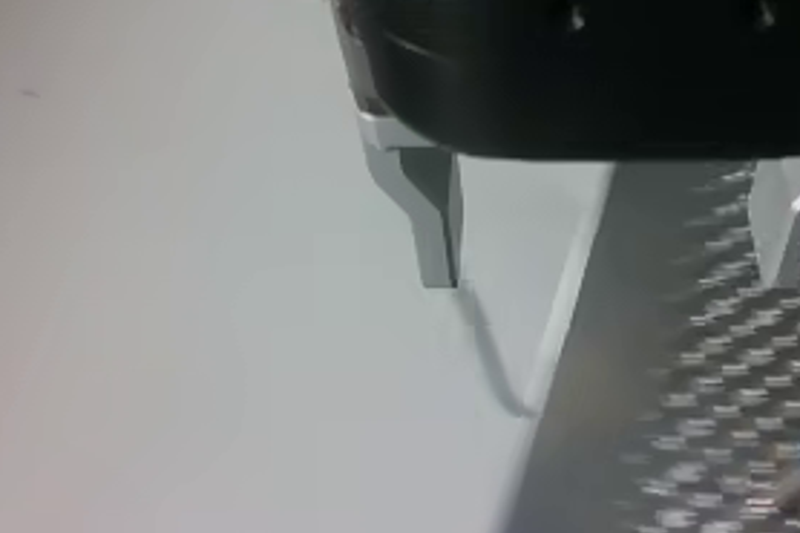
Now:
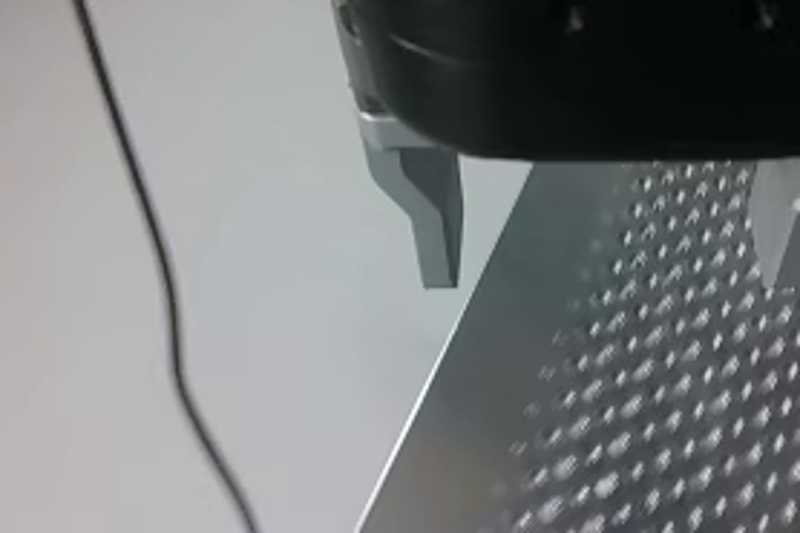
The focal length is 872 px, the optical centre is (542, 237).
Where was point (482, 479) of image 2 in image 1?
[665, 259]
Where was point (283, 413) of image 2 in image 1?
[481, 224]
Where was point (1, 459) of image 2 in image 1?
[256, 288]
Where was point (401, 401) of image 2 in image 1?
[580, 203]
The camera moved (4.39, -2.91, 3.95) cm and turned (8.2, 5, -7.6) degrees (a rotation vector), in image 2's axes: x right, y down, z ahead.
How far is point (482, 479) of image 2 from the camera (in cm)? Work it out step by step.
Match in image 1: (665, 259)
Lens distortion: small
Corrected for the turn = (665, 259) rotated by (-8.2, -5, 7.6) degrees = (577, 395)
Shift in x = 577 - 482 = 95 px
Pixels from centre = 577 - 542 = 35 px
Depth = (focal length · move right - pixels from centre · move ahead) / shift = (872 · 4.39 - 35 · 3.95) / 95 = (3828.08 - 138.25) / 95 = 3689.83 / 95 = 38.8 cm
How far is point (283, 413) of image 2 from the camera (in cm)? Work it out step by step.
Match in image 1: (481, 224)
Lens distortion: small
Corrected for the turn = (481, 224) rotated by (-8.2, -5, 7.6) degrees = (397, 336)
Shift in x = 397 - 283 = 114 px
Pixels from centre = 397 - 542 = -145 px
Depth = (focal length · move right - pixels from centre · move ahead) / shift = (872 · 4.39 - (-145) · 3.95) / 114 = (3828.08 - (-572.75)) / 114 = 4400.83 / 114 = 38.6 cm
